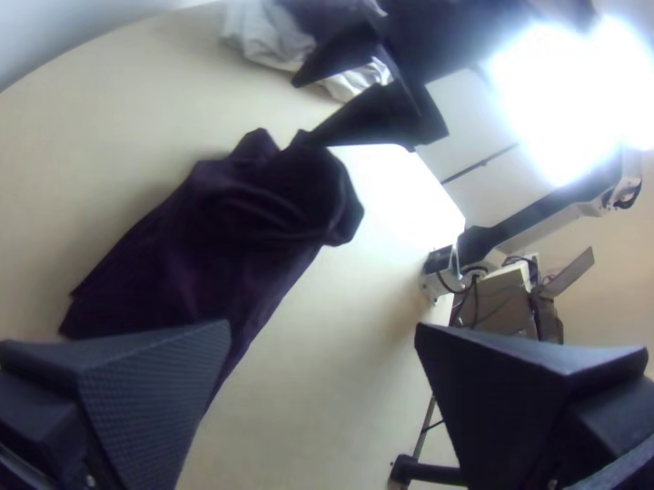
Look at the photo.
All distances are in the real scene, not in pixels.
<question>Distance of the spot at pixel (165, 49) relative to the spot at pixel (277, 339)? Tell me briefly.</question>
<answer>428 millimetres or so.</answer>
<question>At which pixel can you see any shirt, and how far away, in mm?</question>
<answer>(217, 217), 251 millimetres</answer>
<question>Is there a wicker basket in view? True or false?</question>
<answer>False.</answer>
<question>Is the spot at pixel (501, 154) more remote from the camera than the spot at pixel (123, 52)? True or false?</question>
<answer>True.</answer>
